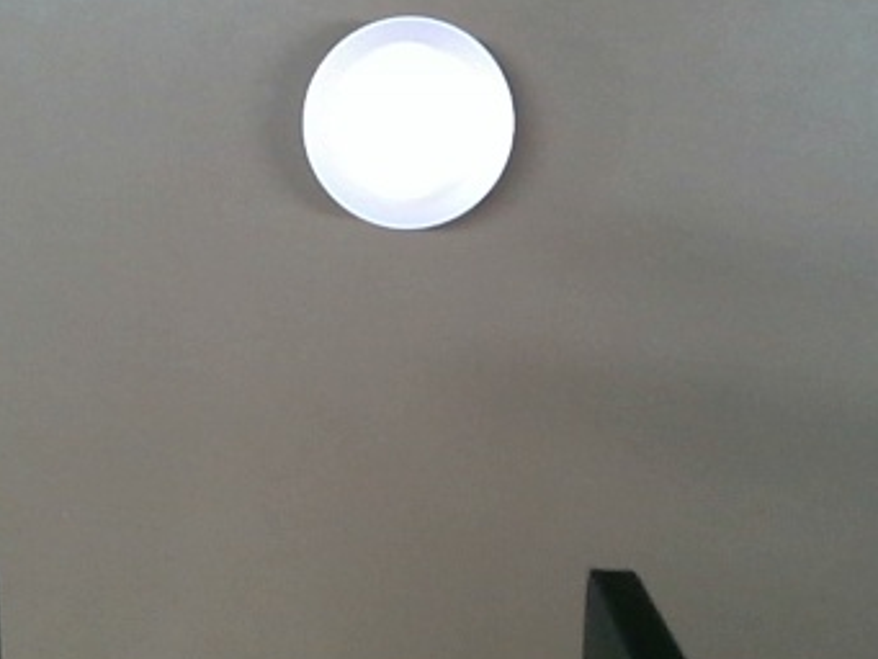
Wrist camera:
The white bowl at (408, 122) is roughly 12.5cm across.
